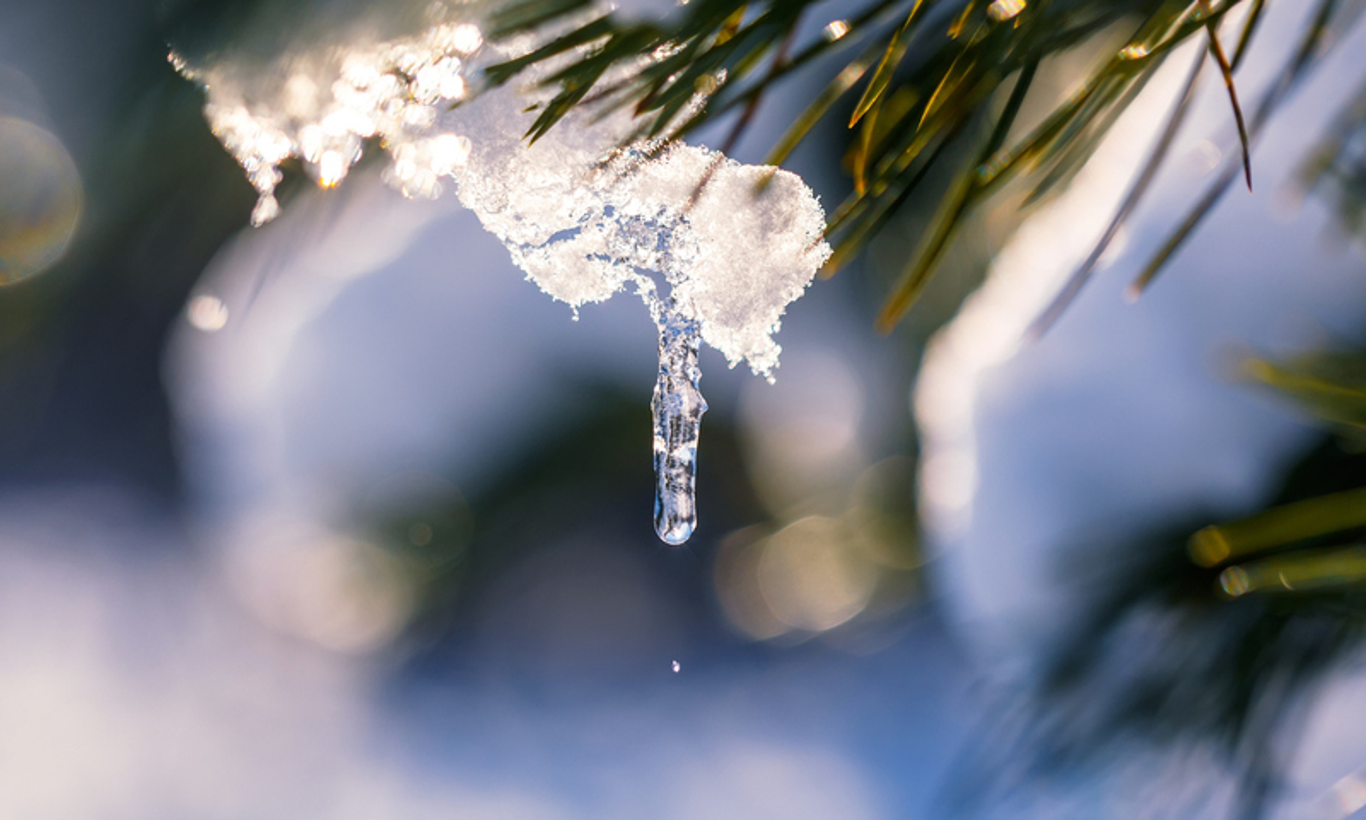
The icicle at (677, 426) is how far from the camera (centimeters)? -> It's roughly 10.1 cm from the lens.
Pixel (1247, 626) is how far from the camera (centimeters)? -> It's roughly 12.6 cm from the lens.
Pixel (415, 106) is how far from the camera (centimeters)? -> It's roughly 6.9 cm from the lens.
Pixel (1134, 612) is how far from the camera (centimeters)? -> It's roughly 13.9 cm from the lens.
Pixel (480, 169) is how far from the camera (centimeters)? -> It's roughly 7.1 cm from the lens.
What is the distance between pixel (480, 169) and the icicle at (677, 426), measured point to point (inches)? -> Roughly 1.6 in.
